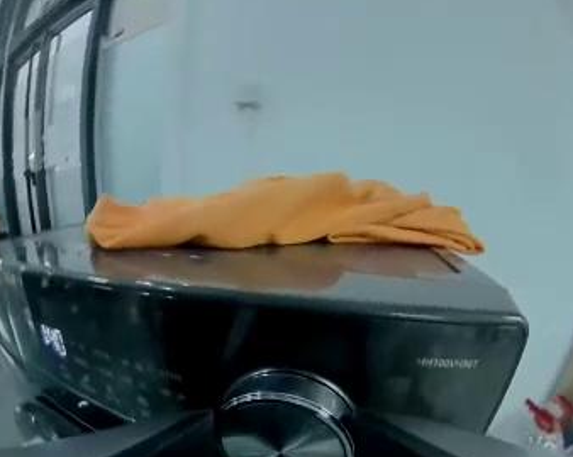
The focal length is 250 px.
### I want to know how far the dial at (285, 434) is from the camera. Report lengths in inches. A rough figure will do. Write numbers in words.
Three inches

### Can you see whether pixel (460, 268) or pixel (238, 237) is farther from the camera?
Pixel (238, 237)

### Please estimate how far the dial at (285, 434) lies from pixel (463, 330). Report lengths in inches. A rough figure will do. Write numbers in words.
Three inches

### Camera-wise, pixel (463, 330) or pixel (85, 99), which is closer?
Pixel (463, 330)

### Say the depth of pixel (314, 447). Report lengths in inches. A rough figure will do. Write numbers in words.
Three inches

### How far off is pixel (189, 97) from whoever took this picture? Report lengths in inches. A rough figure will do. Write numbers in words.
Thirty-seven inches

### Please tell me the depth of pixel (512, 175) as seen from the camera. Report lengths in inches. A rough figure will do. Write numbers in words.
Twenty-six inches

